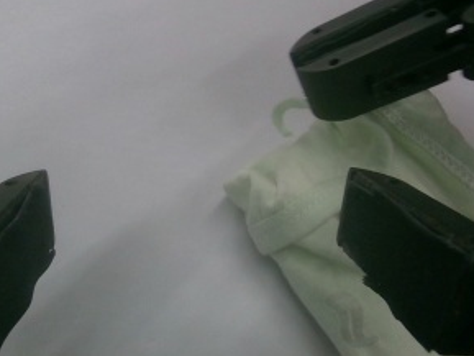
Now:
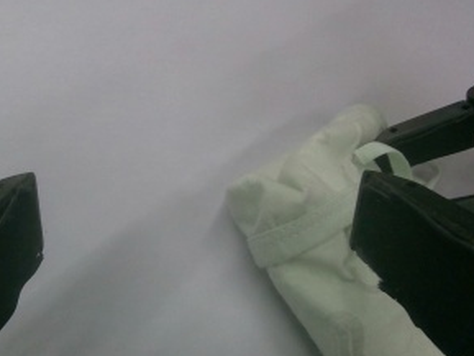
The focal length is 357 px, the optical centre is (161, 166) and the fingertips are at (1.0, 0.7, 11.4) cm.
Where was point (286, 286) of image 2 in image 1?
[288, 270]
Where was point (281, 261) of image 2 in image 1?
[281, 247]
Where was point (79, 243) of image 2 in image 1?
[85, 238]
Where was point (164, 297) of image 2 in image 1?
[172, 286]
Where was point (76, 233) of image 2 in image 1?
[82, 229]
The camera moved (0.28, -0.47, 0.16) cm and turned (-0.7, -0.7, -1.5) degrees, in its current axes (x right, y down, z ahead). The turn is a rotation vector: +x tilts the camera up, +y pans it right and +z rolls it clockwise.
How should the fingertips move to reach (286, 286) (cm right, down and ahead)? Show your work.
Match in image 1: (288, 270)
Lens distortion: small
Without the rotation = (288, 270) rotated by (0.7, 0.7, 1.5) degrees = (290, 269)
Shift in y = 269 − 286 = -17 px
Pixels from centre = 269 − 166 = 103 px
Depth = (focal length × move down − pixels from centre × move ahead) ÷ shift = (357 × (-0.47) − 103 × 0.16) ÷ (-17) = (-167.79 − 16.48) ÷ (-17) = -184.27 ÷ (-17) = 10.8 cm
Right of the camera = (x − centre x) × depth ÷ focal length = (286 − 161) × 10.8 ÷ 357 = 3.8 cm
Down from the camera = (y − centre y) × depth ÷ focal length = (286 − 166) × 10.8 ÷ 357 = 3.6 cm
Offset = (right, down, depth) − fingertips = (3.8, 3.6, 10.8) − (1.0, 0.7, 11.4) = (2.8, 2.9, -0.6) cm
Would the fingertips close on that exact spot? no
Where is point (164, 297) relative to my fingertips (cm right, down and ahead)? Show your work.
Match in image 1: (172, 286)
Lens distortion: small
Without the rotation = (172, 286) rotated by (0.7, 0.7, 1.5) degrees = (173, 282)
Shift in y = 282 − 297 = -15 px
Pixels from centre = 282 − 166 = 116 px
Depth = (focal length × move down − pixels from centre × move ahead) ÷ shift = (357 × (-0.47) − 116 × 0.16) ÷ (-15) = (-167.79 − 18.56) ÷ (-15) = -186.35 ÷ (-15) = 12.4 cm
Right of the camera = (x − centre x) × depth ÷ focal length = (164 − 161) × 12.4 ÷ 357 = 0.1 cm
Down from the camera = (y − centre y) × depth ÷ focal length = (297 − 166) × 12.4 ÷ 357 = 4.6 cm
Offset = (right, down, depth) − fingertips = (0.1, 4.6, 12.4) − (1.0, 0.7, 11.4) = (-0.9, 3.9, 1.0) cm
Would the fingertips close on that exact spot? no
